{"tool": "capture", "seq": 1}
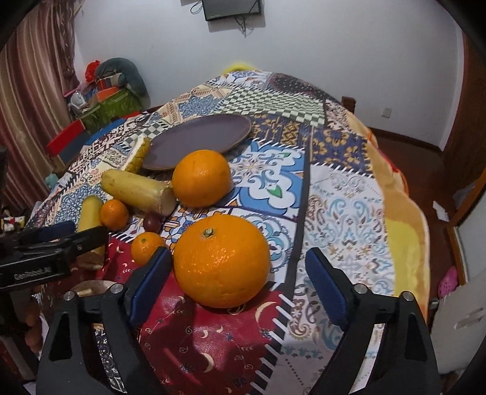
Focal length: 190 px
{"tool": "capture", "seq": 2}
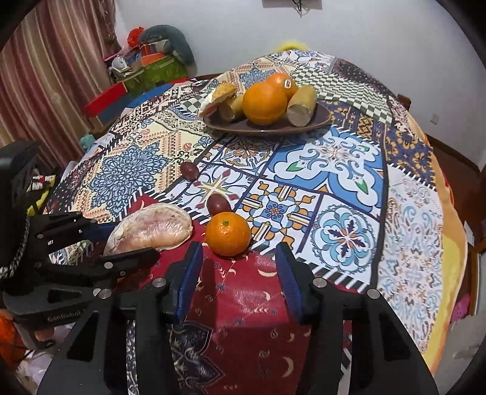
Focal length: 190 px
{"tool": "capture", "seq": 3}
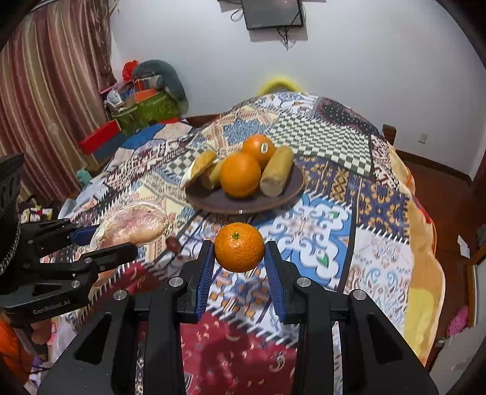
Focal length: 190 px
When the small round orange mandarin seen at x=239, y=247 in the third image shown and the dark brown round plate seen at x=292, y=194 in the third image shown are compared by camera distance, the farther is the dark brown round plate.
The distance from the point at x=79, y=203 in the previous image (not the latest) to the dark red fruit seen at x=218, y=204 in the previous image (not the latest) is two hundred twenty-one millimetres.
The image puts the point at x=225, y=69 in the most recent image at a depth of one thousand two hundred forty-nine millimetres.
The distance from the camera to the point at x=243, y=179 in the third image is two hundred fifty-five millimetres.
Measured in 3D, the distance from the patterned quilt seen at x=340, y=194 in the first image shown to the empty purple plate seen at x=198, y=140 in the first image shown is two hundred forty-three millimetres.
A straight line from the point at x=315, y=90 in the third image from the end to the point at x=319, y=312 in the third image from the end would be five hundred eighty-five millimetres long.
